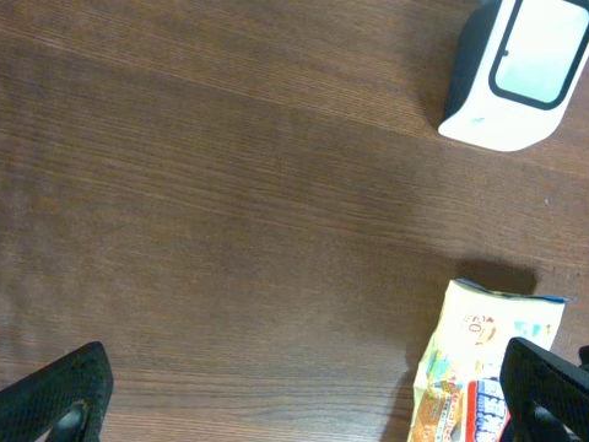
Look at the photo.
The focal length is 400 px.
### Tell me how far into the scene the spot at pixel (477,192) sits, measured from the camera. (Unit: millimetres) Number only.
387

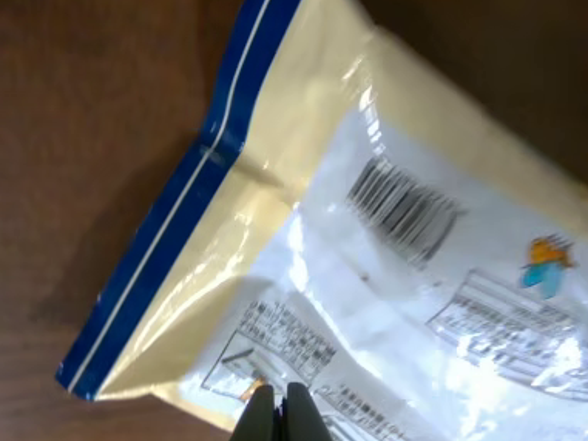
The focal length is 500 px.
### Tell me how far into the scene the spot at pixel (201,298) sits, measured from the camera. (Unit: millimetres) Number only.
137

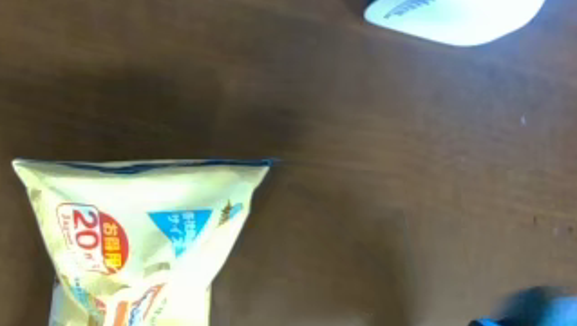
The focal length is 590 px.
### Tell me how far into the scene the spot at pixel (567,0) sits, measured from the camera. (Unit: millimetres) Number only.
463

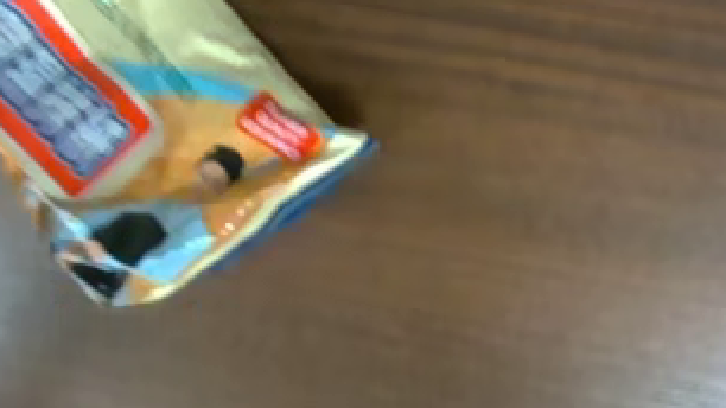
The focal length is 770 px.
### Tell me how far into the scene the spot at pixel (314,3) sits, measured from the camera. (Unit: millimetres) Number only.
297

